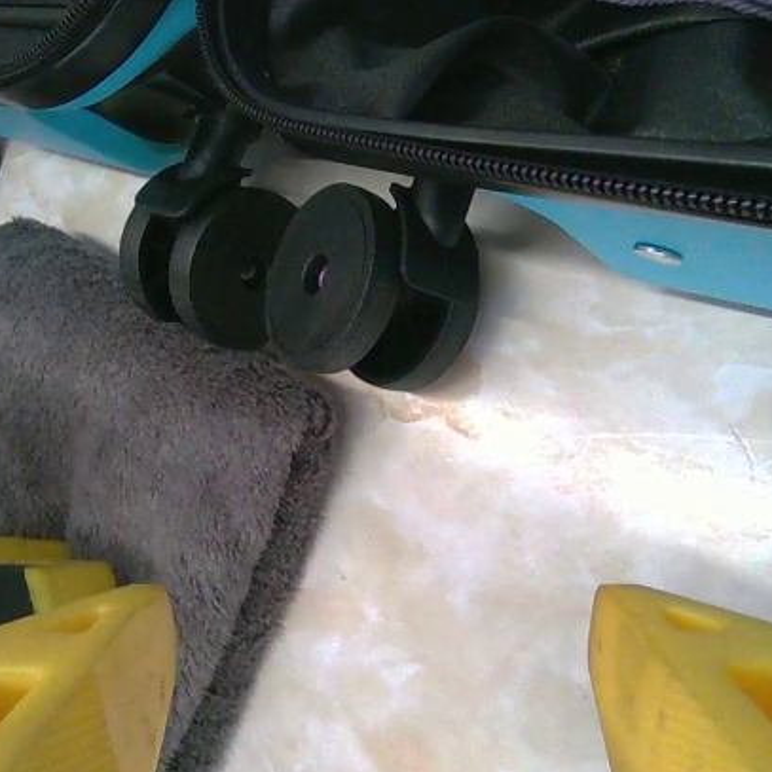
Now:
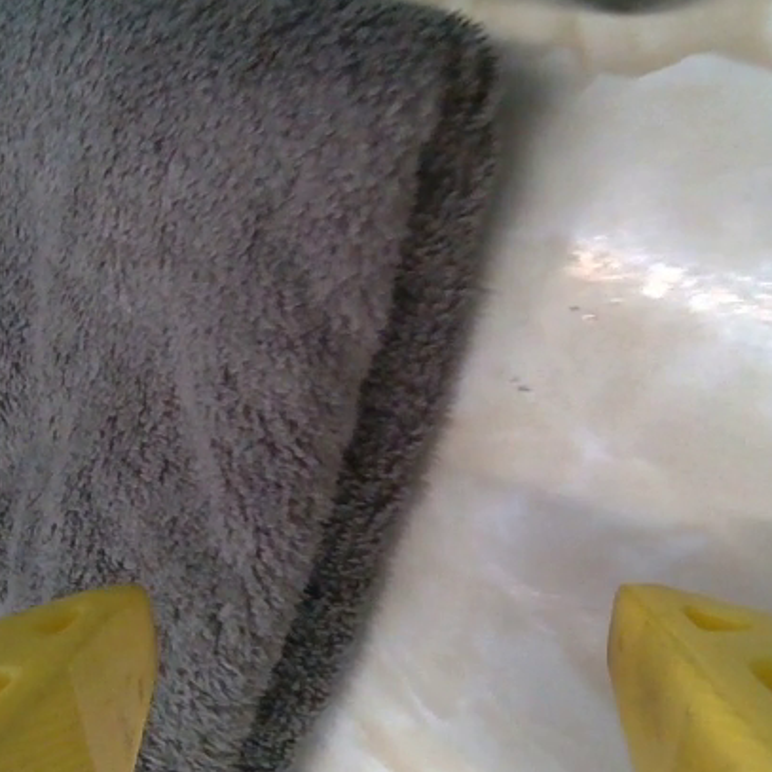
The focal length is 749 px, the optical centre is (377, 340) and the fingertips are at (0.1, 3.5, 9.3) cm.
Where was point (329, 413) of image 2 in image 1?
[235, 583]
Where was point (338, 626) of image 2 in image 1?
[225, 714]
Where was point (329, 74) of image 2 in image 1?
[250, 416]
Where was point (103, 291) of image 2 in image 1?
[111, 502]
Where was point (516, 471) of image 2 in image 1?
[335, 623]
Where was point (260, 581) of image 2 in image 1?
[184, 677]
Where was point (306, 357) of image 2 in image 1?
[226, 553]
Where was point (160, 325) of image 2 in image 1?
[147, 526]
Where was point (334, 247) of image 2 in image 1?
[246, 499]
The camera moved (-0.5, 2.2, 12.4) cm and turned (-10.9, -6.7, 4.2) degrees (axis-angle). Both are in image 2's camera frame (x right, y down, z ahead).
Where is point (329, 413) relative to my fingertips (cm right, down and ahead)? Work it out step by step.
Match in image 1: (235, 583)
Lens distortion: small, but there's too little parallax to triangulate reliably
Estimated depth ≈ 13.2 cm
Right of the camera = (x − centre x) × depth / focal length = (329 − 377) × 13.2 / 749 = -0.8 cm
Down from the camera = (y − centre y) × depth / focal length = (413 − 340) × 13.2 / 749 = 1.3 cm
Offset = (right, down, depth) − fingertips = (-0.8, 1.3, 13.2) − (0.1, 3.5, 9.3) = (-0.9, -2.2, 3.9) cm
Would closing now pinch that exact spot? no
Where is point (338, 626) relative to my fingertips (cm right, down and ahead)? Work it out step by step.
Match in image 1: (225, 714)
Lens distortion: too large to triangulate
Estimated depth ≈ 15.8 cm
Right of the camera = (x − centre x) × depth / focal length = (338 − 377) × 15.8 / 749 = -0.8 cm
Down from the camera = (y − centre y) × depth / focal length = (626 − 340) × 15.8 / 749 = 6.0 cm
Offset = (right, down, depth) − fingertips = (-0.8, 6.0, 15.8) − (0.1, 3.5, 9.3) = (-0.9, 2.5, 6.5) cm
Would closing now pinch that exact spot? no
